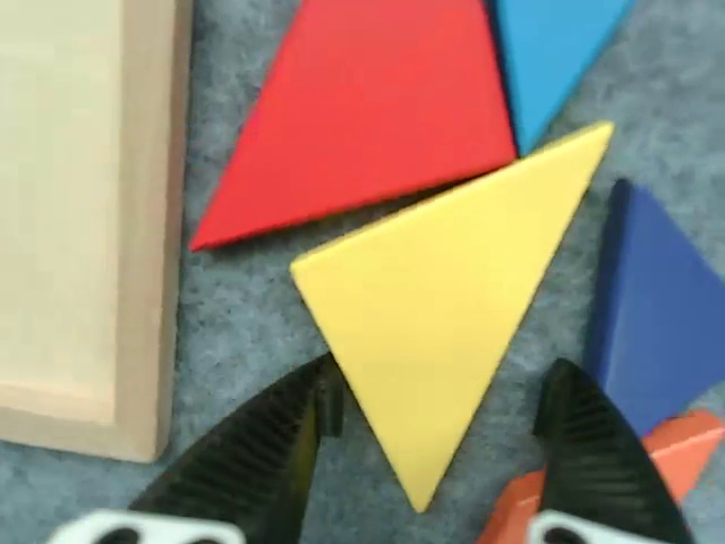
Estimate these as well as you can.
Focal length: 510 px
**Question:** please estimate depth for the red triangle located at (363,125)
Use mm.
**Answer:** 96 mm

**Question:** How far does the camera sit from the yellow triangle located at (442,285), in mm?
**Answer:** 103 mm

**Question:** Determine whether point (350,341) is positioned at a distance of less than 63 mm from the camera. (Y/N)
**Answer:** N

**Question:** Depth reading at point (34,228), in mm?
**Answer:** 111 mm

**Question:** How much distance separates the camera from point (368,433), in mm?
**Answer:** 125 mm

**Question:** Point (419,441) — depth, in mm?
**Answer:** 114 mm

